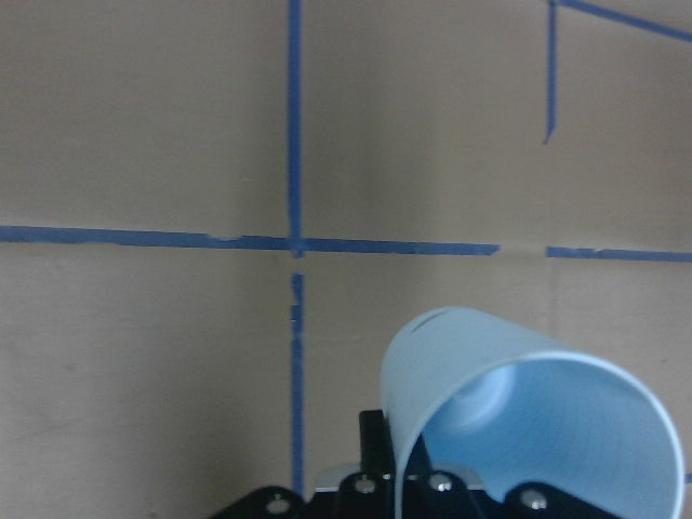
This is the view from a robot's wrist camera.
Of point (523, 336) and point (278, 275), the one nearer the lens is point (523, 336).
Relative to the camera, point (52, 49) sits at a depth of 13 in.
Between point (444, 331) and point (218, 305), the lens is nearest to point (444, 331).
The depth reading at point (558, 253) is 19 in.
